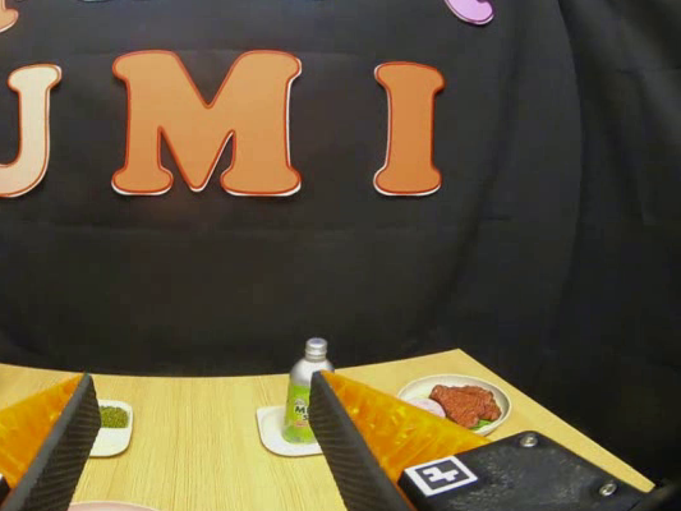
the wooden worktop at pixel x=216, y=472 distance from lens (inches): 18.1
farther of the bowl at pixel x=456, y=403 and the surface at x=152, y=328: surface at x=152, y=328
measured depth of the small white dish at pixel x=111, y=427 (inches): 19.1
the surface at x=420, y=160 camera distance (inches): 31.5
